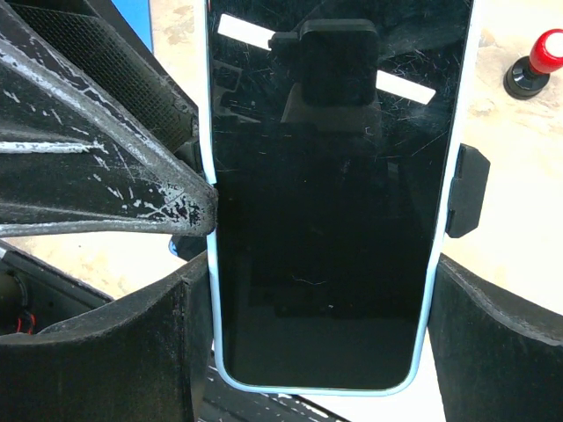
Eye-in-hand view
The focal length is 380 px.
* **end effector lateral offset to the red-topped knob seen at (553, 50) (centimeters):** right 20.6
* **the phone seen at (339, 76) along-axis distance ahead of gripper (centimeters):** 1.3
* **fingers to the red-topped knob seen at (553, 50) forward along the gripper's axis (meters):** 0.248
